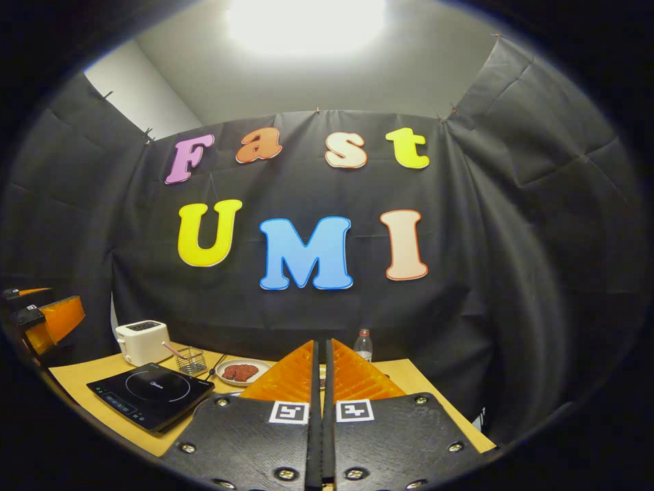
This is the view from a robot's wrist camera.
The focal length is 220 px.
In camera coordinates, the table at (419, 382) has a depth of 0.518 metres.
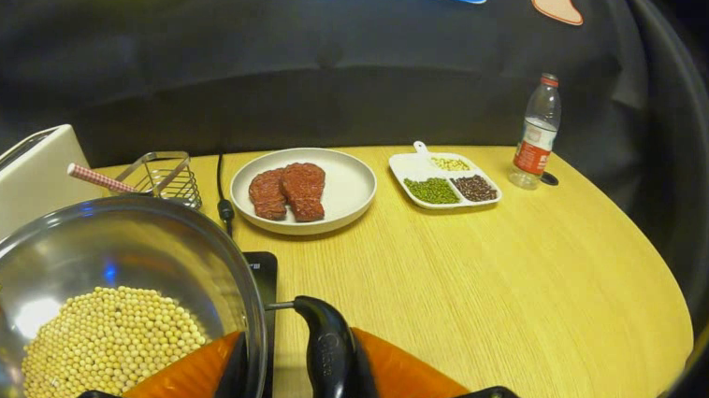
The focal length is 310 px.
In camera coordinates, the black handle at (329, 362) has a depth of 0.101 metres.
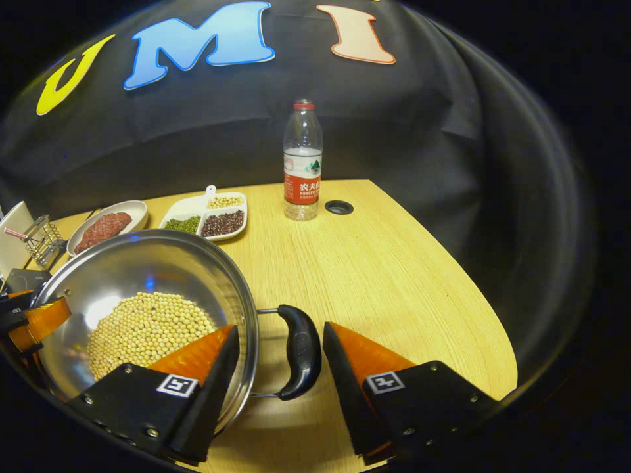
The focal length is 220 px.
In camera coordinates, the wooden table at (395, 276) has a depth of 0.255 metres.
